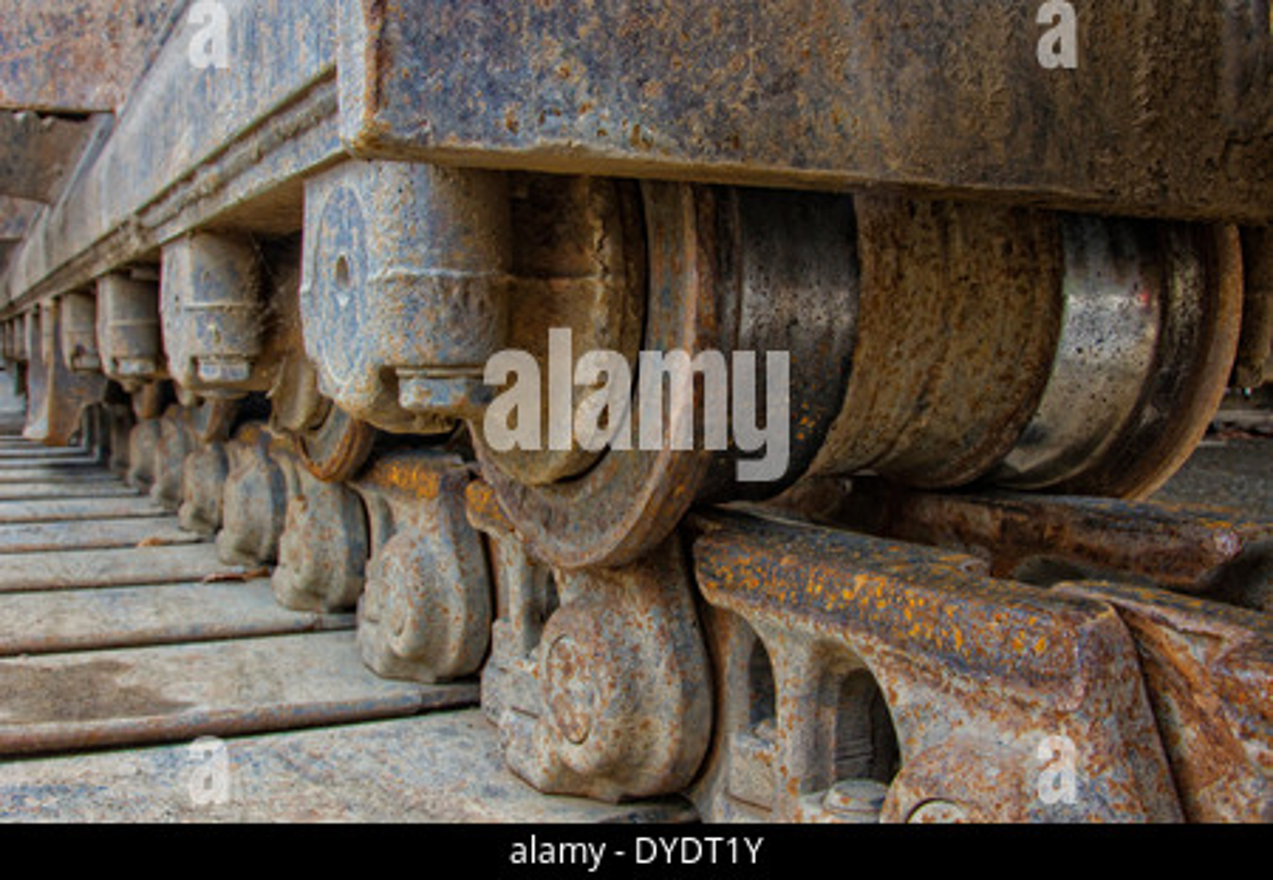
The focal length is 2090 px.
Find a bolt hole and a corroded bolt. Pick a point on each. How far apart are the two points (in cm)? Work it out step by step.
Bolt hole: pixel (864, 731), depth ≈ 83.8 cm
Corroded bolt: pixel (572, 689), depth ≈ 92.1 cm
Difference in the image plane ≈ 12.0 cm
Depth difference = 92.1 − 83.8 = 8.3 cm
Distance = √(difference in the image plane² + depth difference²) = √(12.0² + 8.3²) = 14.6 cm
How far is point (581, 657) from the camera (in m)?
0.916
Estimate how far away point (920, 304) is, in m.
0.875
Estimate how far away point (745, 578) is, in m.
0.854
